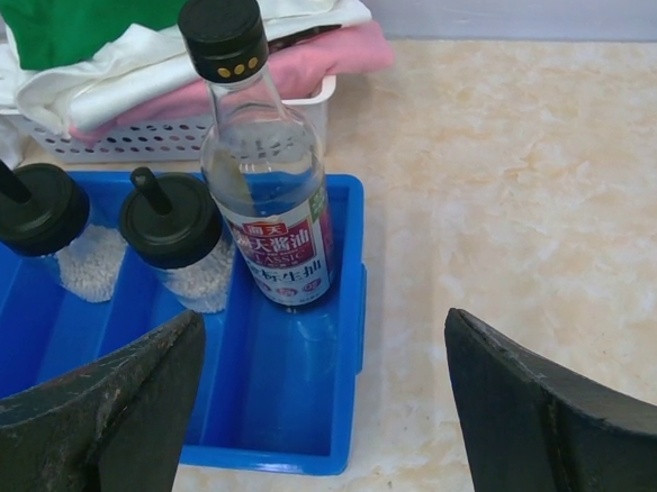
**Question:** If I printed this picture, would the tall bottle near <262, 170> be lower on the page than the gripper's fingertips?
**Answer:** no

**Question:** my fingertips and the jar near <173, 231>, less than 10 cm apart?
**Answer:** no

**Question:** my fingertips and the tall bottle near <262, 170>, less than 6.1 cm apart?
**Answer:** no

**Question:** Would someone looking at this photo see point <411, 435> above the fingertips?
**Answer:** no

